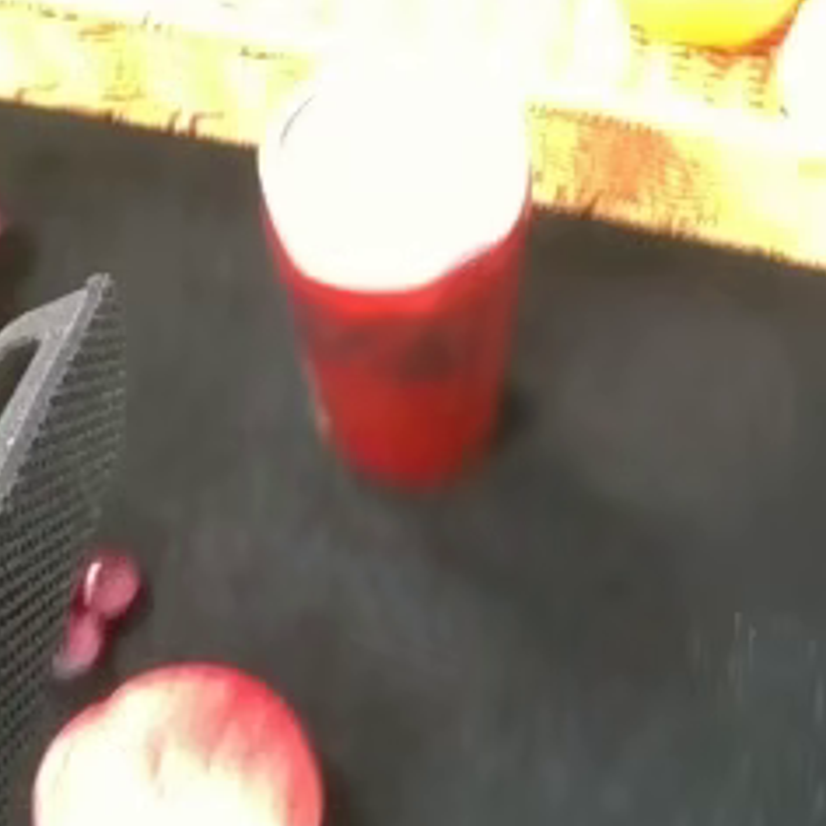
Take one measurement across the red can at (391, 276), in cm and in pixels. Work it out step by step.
Actual size ≈ 5.0 cm
Opposite edges: (285, 276), (519, 276)
Size in the image = 519 − 285 = 234 px
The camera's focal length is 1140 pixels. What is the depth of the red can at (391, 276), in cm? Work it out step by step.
Depth = focal length × actual size ÷ size in the image = 1140 × 5.0 ÷ 234 = 24.4 cm
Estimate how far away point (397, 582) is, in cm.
34.1
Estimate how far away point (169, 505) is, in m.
0.349
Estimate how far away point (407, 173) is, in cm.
22.6
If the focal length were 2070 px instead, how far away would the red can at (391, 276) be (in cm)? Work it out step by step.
Depth = focal length × actual size ÷ size in the image = 2070 × 5.0 ÷ 234 = 44.2 cm
